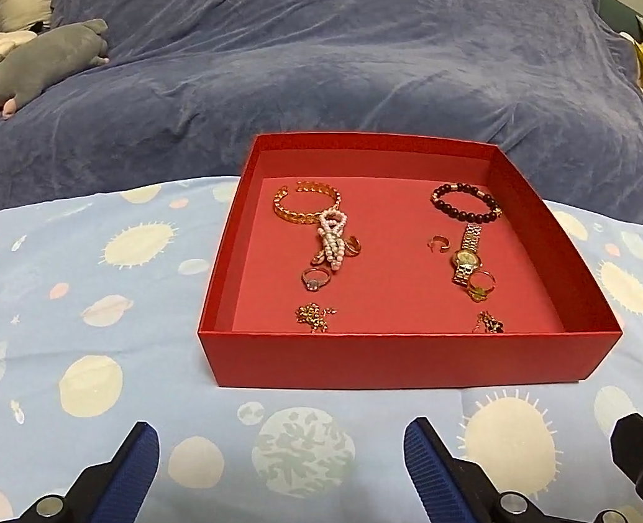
How do the spot at (15, 59) and the small pendant at (489, 323) compare, which is closer to the camera?
The small pendant at (489, 323)
What distance is the gold watch at (466, 258) from the camera at? (in inches)
11.1 inches
Now determine: the red tray at (405, 355) or the blue cover at (312, 64), which is farther from the camera?
The blue cover
